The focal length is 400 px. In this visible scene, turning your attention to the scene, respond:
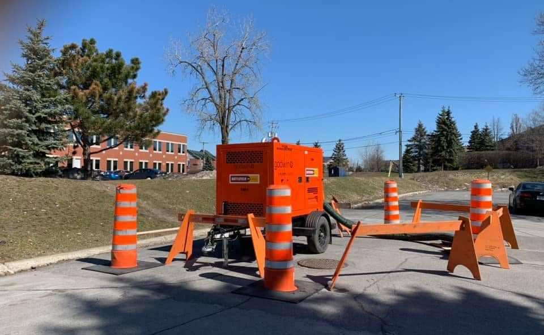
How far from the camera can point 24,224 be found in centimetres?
951

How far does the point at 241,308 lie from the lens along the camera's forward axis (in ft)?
15.7

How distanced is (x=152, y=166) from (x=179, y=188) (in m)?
56.1

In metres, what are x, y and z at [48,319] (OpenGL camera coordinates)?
(-2.44, -1.66, -4.40)

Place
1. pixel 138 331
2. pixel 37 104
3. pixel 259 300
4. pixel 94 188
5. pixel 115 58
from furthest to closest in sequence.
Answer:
pixel 115 58
pixel 37 104
pixel 94 188
pixel 259 300
pixel 138 331

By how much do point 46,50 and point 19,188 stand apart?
11962mm

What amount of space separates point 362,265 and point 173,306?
3.60 meters

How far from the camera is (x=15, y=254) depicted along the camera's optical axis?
764 cm

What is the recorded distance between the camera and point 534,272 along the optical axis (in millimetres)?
6680

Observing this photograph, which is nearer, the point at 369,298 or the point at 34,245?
the point at 369,298

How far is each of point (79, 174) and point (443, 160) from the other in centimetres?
6155

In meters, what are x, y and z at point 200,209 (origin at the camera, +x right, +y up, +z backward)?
(-2.86, -1.67, -16.11)

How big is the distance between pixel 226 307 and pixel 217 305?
13cm

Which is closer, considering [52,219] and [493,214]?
[493,214]

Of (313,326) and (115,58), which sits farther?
(115,58)

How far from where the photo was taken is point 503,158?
6994cm

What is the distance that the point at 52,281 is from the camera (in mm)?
6160

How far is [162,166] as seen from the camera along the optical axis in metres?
73.6

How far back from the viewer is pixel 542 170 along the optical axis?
53.7 m

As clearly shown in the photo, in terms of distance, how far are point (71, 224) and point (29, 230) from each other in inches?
45.6

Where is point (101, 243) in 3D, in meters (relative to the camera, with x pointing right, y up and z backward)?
(-3.93, -1.75, -9.30)

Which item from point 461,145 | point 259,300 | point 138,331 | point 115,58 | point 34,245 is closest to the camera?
point 138,331

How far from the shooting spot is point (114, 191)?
14.9 meters
